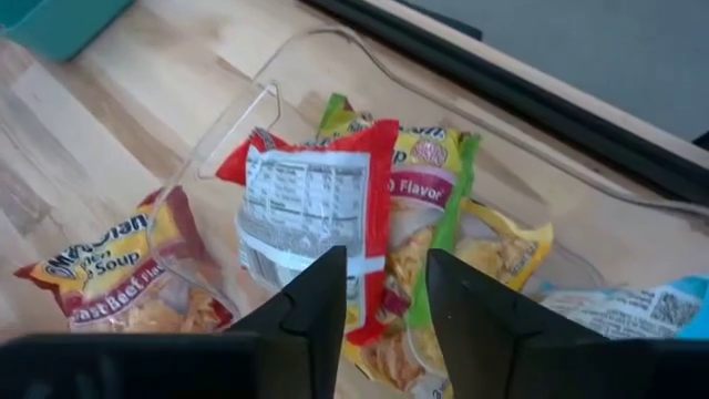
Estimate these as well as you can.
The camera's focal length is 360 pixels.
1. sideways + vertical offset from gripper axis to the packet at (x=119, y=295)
Left: 176 mm, then down: 95 mm
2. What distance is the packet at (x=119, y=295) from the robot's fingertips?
Approximately 231 mm
